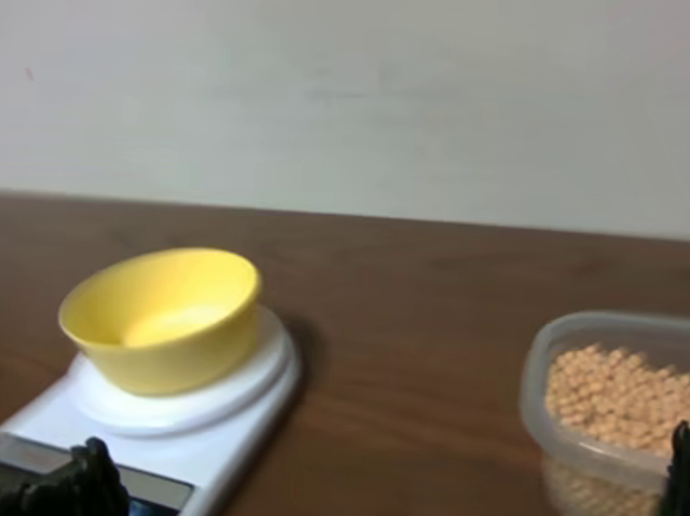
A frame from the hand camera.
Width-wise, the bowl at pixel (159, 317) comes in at 11.4 centimetres.
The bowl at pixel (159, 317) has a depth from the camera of 38.5 centimetres.
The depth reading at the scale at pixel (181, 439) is 31.6 centimetres.
